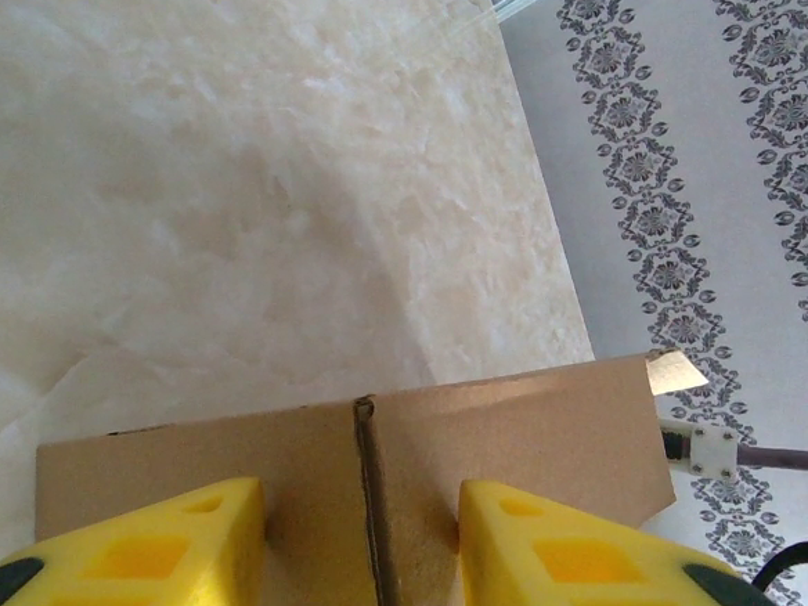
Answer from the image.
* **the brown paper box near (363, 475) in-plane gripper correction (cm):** right by 0, up by 1
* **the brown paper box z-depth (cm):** 9
